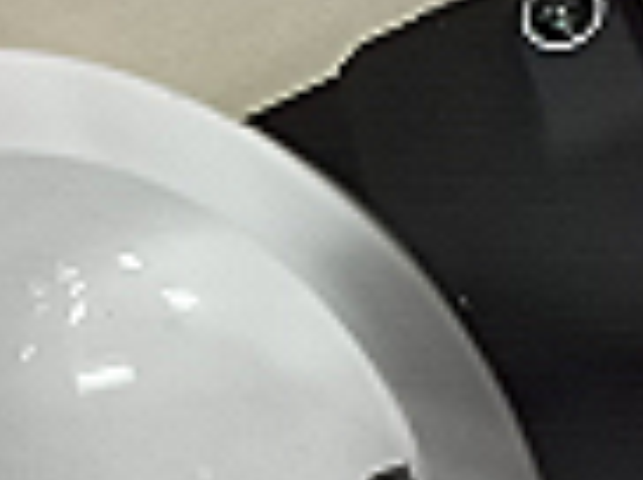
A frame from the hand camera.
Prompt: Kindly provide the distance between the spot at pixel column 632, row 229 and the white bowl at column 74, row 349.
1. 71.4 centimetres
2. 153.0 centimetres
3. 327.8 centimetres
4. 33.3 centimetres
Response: 4

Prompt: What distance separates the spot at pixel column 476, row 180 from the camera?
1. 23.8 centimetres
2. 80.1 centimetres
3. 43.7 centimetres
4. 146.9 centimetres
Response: 3

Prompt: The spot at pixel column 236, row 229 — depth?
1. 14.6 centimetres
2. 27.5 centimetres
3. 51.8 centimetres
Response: 1

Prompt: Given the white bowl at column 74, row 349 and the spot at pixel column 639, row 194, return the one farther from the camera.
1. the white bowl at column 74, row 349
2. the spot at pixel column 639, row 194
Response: 2

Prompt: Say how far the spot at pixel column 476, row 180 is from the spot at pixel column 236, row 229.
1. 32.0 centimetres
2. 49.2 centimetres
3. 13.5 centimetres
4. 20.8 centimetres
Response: 1

